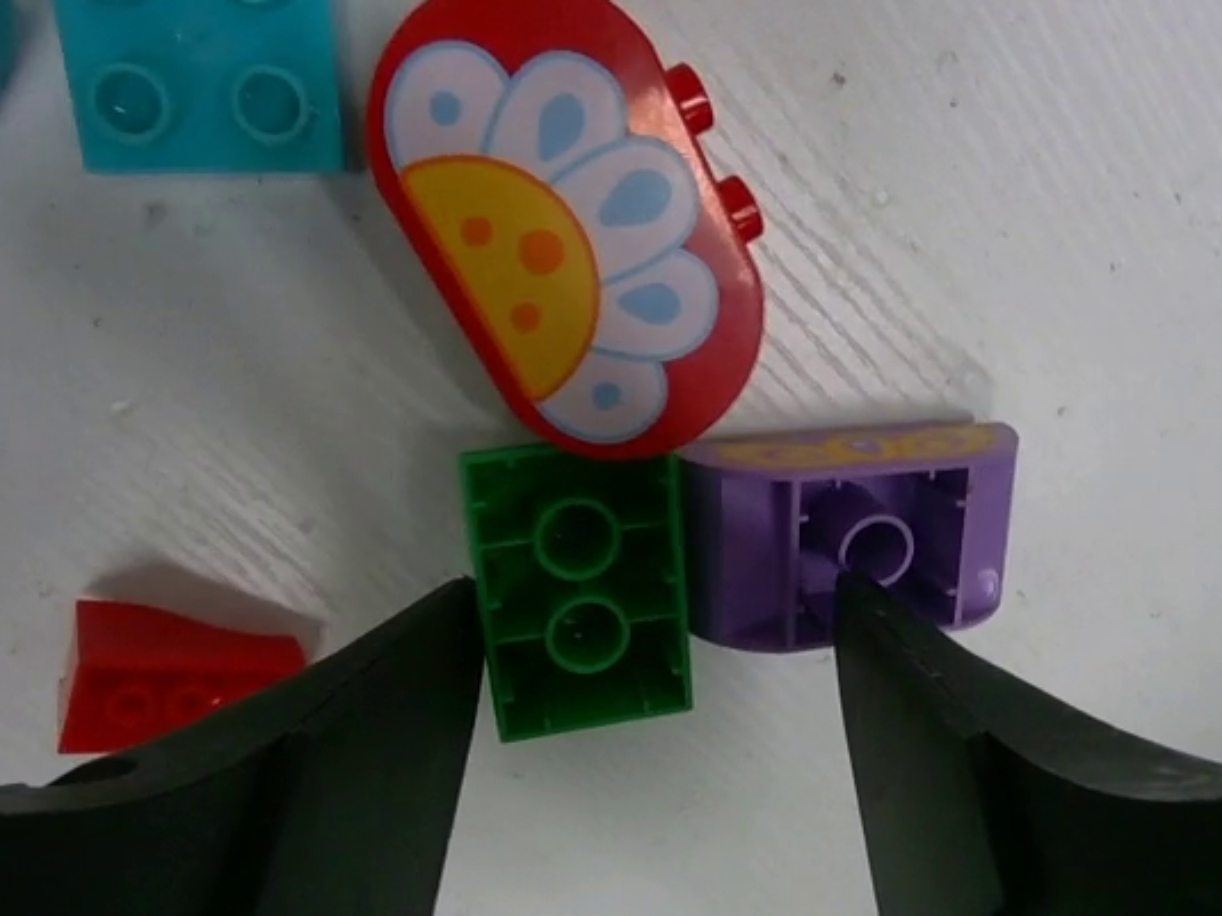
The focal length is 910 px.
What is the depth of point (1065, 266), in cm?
16.6
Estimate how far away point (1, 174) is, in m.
0.126
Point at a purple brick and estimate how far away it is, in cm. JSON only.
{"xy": [901, 505], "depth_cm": 15.2}
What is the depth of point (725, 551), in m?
0.144
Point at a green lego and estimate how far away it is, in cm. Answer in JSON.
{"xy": [572, 535], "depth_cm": 14.0}
